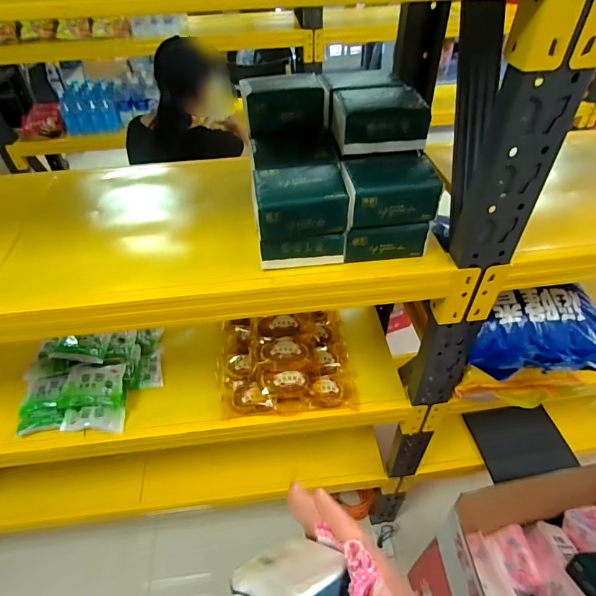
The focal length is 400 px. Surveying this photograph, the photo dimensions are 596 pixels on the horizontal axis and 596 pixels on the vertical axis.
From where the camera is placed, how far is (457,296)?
0.616m

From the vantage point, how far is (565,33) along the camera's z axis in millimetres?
377

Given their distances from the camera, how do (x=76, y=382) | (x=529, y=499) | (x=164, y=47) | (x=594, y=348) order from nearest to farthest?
(x=594, y=348), (x=76, y=382), (x=529, y=499), (x=164, y=47)

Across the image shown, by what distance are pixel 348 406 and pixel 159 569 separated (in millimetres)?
983

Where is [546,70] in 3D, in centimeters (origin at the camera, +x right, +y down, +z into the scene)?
(24.5, -22.4, 39.8)

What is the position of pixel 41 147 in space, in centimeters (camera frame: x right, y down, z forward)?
(-113.7, -66.7, 179.0)

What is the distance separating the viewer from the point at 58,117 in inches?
69.25

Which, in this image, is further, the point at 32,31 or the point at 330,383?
the point at 32,31

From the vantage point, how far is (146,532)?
1.329 m

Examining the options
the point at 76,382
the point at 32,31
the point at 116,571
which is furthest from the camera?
the point at 32,31

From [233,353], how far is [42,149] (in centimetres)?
158.2

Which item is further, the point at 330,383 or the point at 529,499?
the point at 529,499

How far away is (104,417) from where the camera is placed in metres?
0.801

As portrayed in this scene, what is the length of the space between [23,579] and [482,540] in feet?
4.394

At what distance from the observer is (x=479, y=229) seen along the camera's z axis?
1.734 feet

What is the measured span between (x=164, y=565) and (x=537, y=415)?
4.162 ft

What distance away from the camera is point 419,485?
134.4 cm

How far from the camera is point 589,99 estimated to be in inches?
76.49

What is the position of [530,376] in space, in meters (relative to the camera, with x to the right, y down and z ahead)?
(0.489, 0.165, 0.849)

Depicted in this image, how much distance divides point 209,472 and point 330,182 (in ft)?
3.287

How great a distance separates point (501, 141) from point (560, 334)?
0.424m

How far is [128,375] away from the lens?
857 millimetres

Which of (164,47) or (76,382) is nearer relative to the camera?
(76,382)
